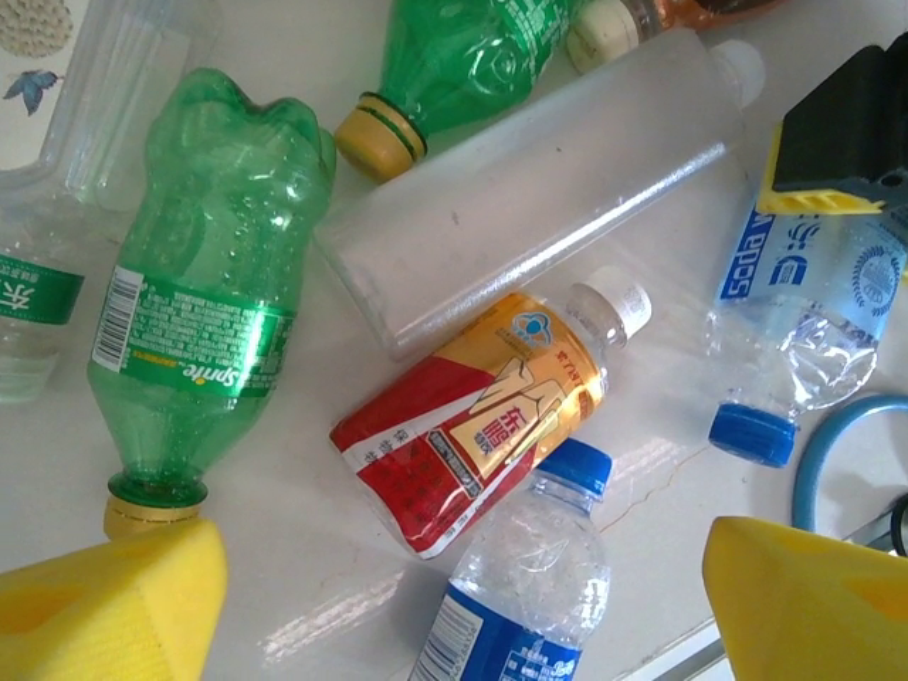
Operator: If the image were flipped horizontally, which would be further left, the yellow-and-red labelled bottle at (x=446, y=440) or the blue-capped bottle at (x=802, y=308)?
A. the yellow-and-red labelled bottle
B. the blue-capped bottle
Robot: B
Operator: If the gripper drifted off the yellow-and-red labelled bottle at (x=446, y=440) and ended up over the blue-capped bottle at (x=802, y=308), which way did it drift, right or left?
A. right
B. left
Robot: A
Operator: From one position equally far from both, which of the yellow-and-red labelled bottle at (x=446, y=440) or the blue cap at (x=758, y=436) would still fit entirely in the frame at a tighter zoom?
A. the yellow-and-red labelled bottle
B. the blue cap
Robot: B
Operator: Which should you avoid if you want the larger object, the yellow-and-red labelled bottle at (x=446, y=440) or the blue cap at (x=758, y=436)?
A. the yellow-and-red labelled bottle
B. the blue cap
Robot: B
